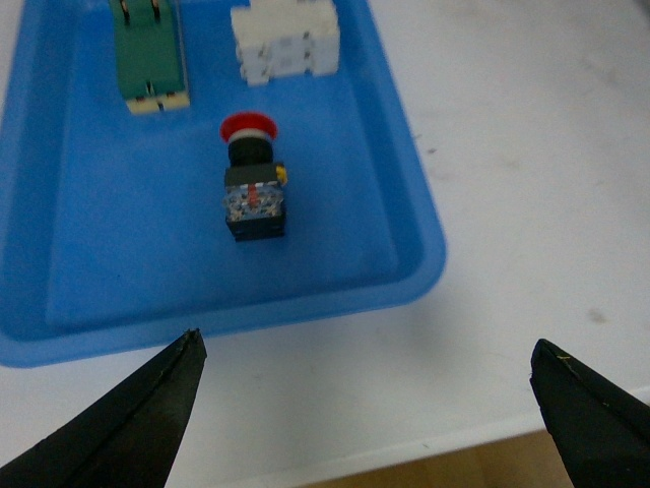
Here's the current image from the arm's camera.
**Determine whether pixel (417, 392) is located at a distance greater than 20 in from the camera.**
No.

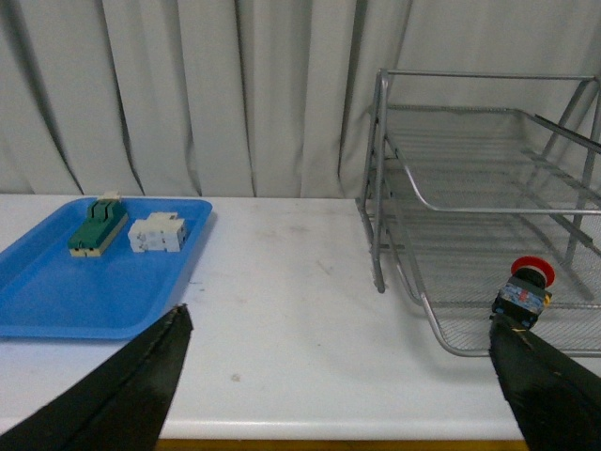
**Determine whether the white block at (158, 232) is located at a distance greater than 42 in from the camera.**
No.

